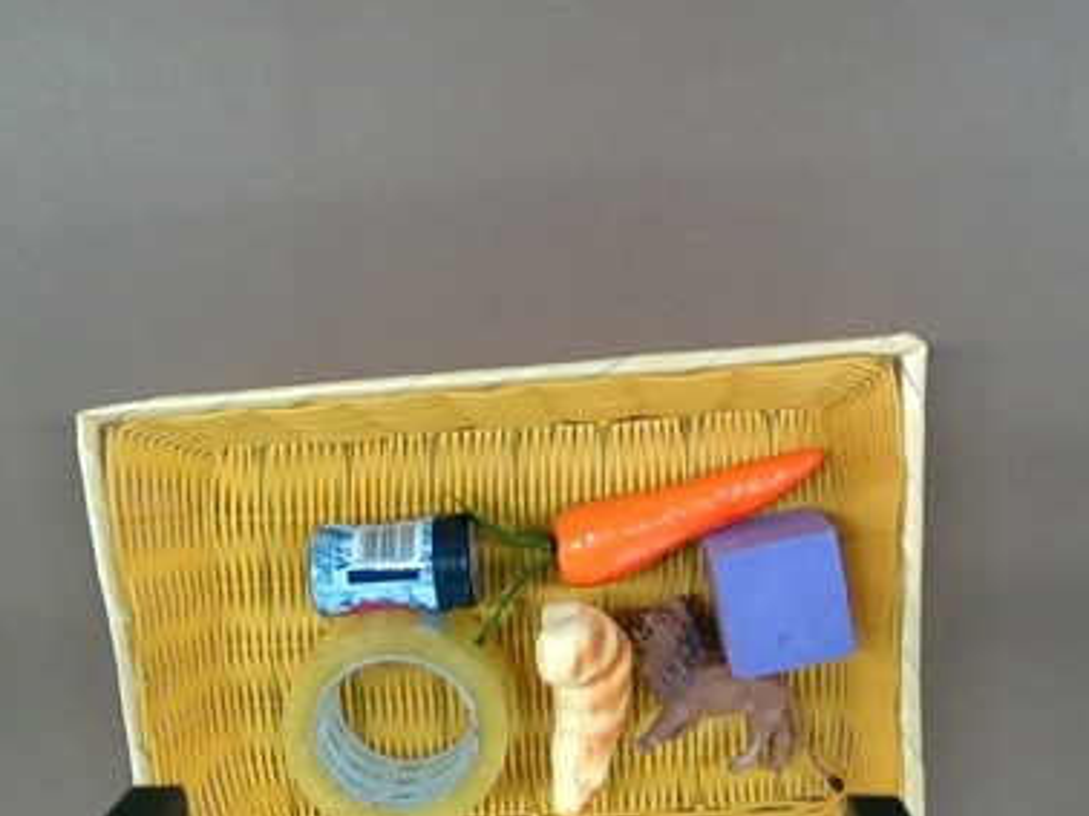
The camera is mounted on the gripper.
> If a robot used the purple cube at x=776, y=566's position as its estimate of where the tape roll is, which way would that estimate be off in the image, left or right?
Right
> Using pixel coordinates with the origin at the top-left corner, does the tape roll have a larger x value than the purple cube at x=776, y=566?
No
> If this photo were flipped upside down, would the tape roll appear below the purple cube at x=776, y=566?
No
